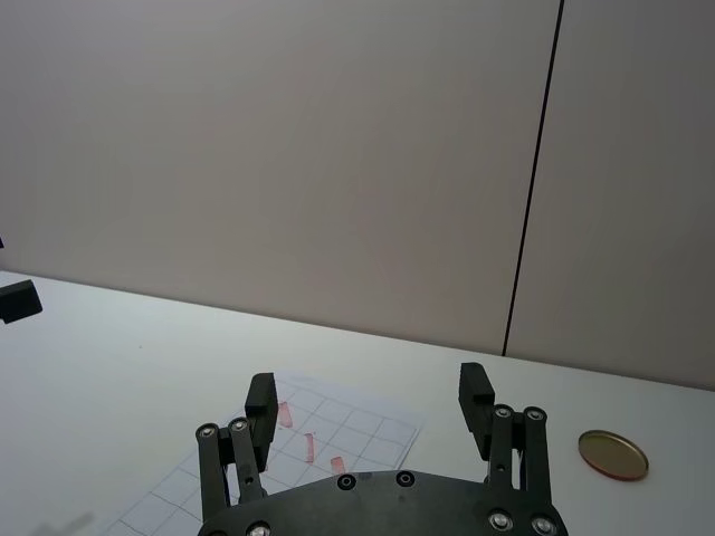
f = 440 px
Any idea how far the disc at (612,455) is from the surface at (190,202), in centimetres?
68
Any idea how far the surface at (116,380) is from the surface at (571,376), in centimetres?
61
Any idea how far the surface at (308,126) is from the surface at (596,516), in centimetres?
58
Any idea how far the surface at (535,327) is from the surface at (623,287), in centimetres?
13
Which one's further back, the disc at (612,455) or the surface at (116,380)?
surface at (116,380)
i need the depth for the surface at (190,202)
Give it in centimetres.
71
